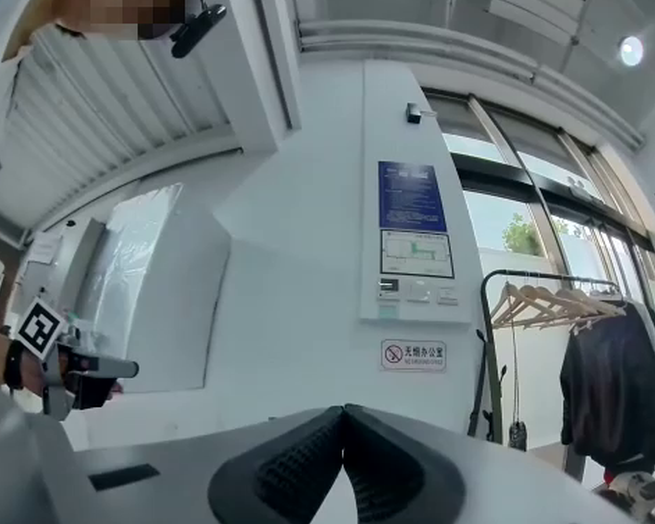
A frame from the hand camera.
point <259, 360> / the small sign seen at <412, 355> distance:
57.1 cm
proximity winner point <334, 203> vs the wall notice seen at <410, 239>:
the wall notice seen at <410, 239>
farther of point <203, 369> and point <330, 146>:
point <330, 146>
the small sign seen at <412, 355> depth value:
66.5 cm
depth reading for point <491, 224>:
131.5 cm
